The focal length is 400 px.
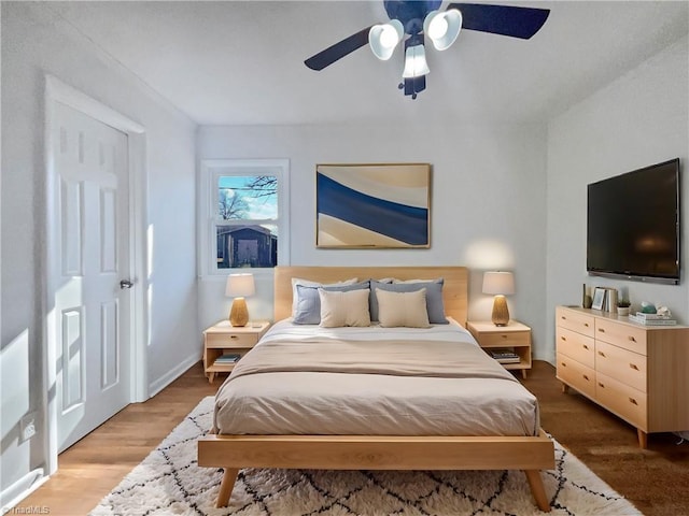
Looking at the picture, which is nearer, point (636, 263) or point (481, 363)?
point (481, 363)

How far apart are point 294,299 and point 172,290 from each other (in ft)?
3.81

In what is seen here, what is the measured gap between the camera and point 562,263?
396 cm

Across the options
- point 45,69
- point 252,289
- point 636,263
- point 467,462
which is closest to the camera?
point 467,462

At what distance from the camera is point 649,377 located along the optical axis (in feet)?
7.86

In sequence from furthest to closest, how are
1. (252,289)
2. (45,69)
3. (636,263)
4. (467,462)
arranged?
(252,289) > (636,263) > (45,69) > (467,462)

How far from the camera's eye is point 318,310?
355 cm

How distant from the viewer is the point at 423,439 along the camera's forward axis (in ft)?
6.14

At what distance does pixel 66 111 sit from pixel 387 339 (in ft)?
8.59

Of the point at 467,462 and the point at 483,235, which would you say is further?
the point at 483,235

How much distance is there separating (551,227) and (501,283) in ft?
2.81

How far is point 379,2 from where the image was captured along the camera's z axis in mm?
2154

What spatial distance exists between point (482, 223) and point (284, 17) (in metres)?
2.86

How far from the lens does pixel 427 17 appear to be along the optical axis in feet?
5.62

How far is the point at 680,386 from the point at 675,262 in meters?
0.76

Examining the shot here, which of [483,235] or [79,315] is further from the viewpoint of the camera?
[483,235]

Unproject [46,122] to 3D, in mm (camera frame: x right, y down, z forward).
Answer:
(-1652, -756, 2205)

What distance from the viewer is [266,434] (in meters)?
1.91

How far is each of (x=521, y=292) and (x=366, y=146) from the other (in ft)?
7.49

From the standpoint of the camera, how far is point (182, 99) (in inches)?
140

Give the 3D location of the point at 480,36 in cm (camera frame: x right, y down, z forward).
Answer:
(84, -138, 246)

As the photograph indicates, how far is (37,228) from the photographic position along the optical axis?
216 cm

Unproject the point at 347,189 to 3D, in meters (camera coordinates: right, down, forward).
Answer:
(0.03, -0.73, 4.25)
